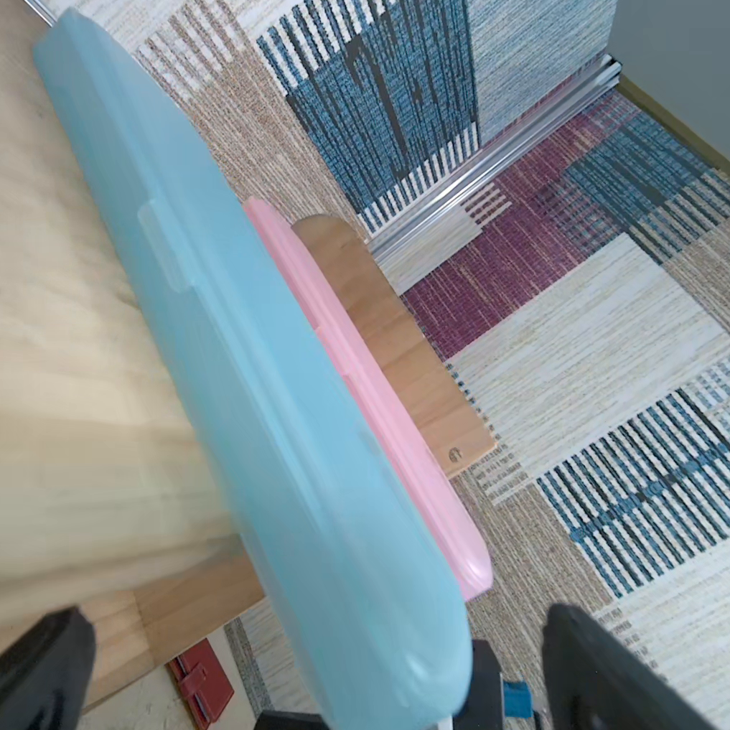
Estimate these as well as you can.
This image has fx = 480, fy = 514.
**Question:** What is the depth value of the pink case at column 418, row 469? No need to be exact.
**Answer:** 8 inches

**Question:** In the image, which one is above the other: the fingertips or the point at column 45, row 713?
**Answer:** the fingertips

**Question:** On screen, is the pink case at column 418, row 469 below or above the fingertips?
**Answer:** above

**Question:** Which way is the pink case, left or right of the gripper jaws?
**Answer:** right

